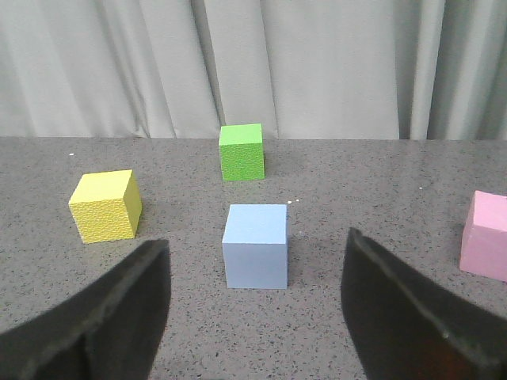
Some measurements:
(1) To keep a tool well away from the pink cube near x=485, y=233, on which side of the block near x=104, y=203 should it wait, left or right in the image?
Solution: Left.
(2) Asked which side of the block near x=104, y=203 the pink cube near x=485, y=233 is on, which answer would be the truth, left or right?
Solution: Right.
